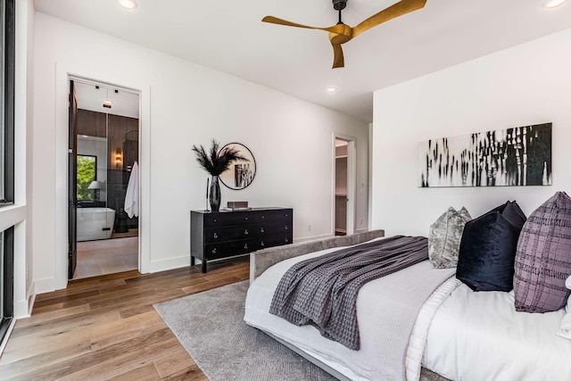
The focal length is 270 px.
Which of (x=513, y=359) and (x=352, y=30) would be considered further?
(x=352, y=30)

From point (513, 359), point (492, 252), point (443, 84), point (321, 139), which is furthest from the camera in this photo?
point (321, 139)

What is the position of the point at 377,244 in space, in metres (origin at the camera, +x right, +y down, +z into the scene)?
(0.85, 0.50, 2.51)

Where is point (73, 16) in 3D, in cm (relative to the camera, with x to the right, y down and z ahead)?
(-212, -174, 273)

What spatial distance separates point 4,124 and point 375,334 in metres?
2.93

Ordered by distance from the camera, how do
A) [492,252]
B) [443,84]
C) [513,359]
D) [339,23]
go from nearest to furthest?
[513,359] → [492,252] → [339,23] → [443,84]

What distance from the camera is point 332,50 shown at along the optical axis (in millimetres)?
3246

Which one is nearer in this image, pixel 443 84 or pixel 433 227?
pixel 433 227

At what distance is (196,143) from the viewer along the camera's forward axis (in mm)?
3707

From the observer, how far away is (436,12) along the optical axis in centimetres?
250

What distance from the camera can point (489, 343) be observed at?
109 cm

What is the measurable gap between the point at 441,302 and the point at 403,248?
1041 mm

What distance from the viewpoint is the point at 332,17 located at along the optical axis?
2.63 m

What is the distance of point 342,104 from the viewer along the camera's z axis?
526 cm

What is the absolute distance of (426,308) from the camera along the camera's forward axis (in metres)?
1.31

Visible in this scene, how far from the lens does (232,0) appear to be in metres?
2.42

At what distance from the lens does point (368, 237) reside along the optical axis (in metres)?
2.98

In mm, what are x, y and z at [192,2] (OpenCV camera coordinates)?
(-838, -1692, 2449)

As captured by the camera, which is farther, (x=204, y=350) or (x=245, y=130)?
(x=245, y=130)

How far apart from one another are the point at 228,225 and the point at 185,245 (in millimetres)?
678

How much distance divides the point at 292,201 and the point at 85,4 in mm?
3651

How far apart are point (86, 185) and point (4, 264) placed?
11.1ft

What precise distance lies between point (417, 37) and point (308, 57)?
1233 mm
